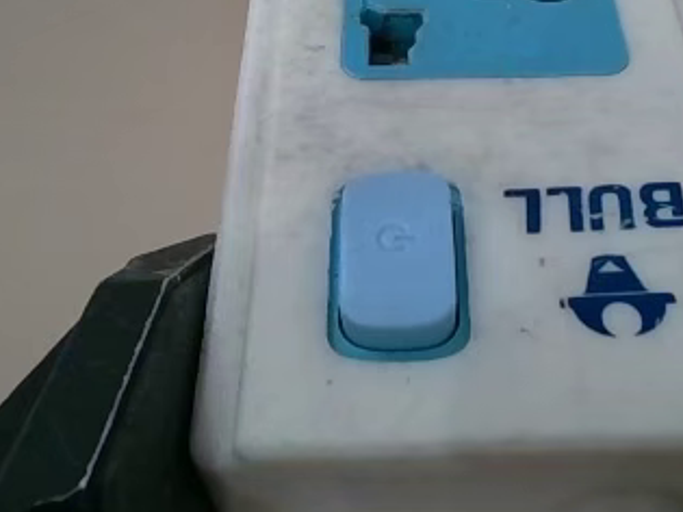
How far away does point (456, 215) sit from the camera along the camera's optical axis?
81 mm

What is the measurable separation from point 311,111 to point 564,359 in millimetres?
37

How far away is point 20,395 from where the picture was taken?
70mm

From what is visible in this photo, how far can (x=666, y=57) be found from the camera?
3.59 inches

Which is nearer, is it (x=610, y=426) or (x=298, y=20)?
(x=610, y=426)

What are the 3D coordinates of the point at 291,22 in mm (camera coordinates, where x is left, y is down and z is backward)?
(6, -27, -99)

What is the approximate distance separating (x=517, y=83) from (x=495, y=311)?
1.11 inches

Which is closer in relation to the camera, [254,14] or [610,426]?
[610,426]

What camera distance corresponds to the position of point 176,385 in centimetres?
7.5

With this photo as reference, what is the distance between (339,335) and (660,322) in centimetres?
2.8

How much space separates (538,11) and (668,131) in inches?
0.87

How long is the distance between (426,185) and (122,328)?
30 mm

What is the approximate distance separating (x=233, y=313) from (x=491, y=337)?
23 mm

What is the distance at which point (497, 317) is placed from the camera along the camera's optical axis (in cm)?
7.5

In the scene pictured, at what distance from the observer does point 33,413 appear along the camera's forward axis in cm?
6.8

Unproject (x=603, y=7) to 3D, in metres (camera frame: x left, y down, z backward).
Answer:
(-0.031, -0.029, -0.096)

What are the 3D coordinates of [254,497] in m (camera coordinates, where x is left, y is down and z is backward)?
(0.007, 0.020, -0.075)

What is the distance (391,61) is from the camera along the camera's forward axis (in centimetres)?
10.0

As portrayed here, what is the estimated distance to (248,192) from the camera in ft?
0.28

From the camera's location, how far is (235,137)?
0.09 metres
